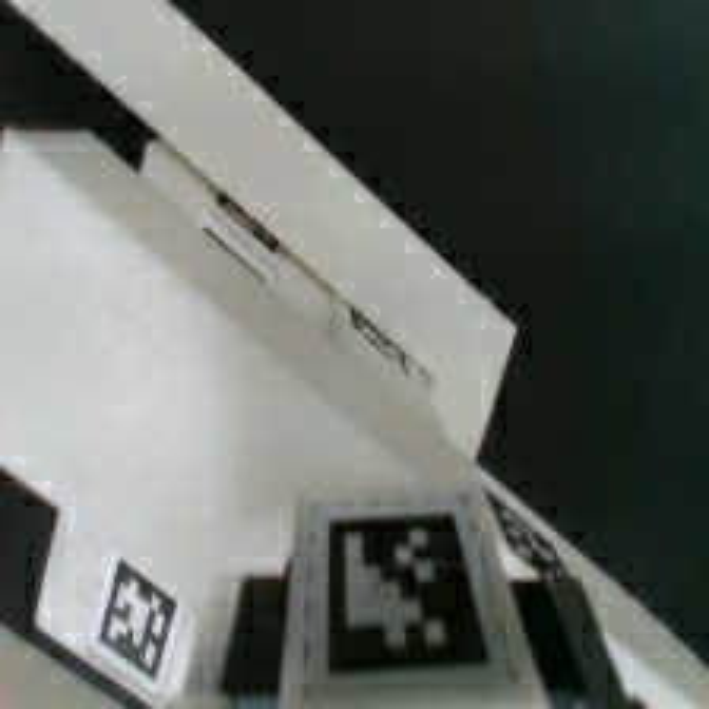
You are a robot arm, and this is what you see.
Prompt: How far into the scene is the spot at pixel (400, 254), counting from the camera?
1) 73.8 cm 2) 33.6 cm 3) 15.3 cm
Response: 3

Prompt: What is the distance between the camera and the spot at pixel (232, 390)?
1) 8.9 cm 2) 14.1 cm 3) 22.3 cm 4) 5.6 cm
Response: 1

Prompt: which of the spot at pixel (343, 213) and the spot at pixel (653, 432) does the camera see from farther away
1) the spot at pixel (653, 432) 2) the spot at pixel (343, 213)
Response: 1

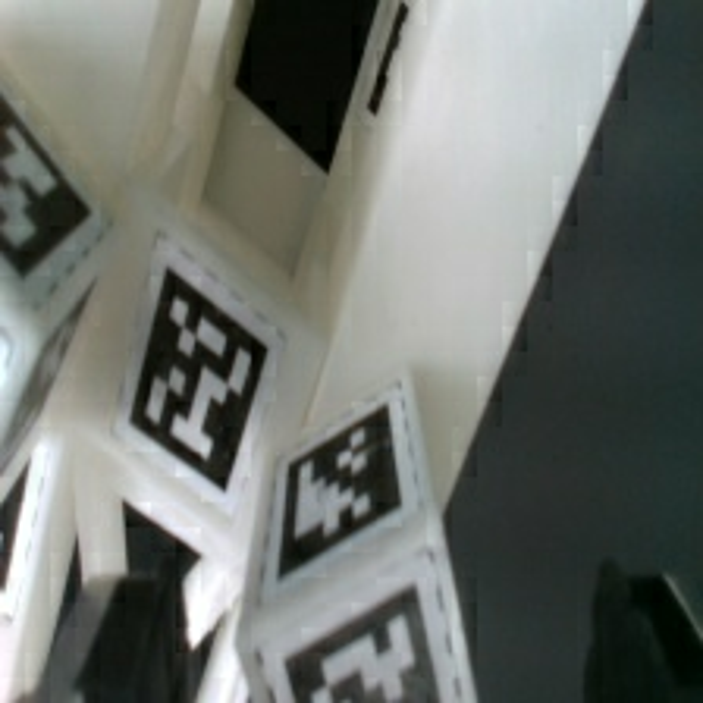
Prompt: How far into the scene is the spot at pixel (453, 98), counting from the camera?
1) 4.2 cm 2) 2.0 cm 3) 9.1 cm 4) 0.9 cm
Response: 3

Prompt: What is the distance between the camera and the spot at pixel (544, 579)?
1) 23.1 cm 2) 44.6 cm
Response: 1

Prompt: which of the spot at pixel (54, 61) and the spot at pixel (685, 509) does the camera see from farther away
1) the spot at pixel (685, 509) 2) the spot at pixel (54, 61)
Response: 1

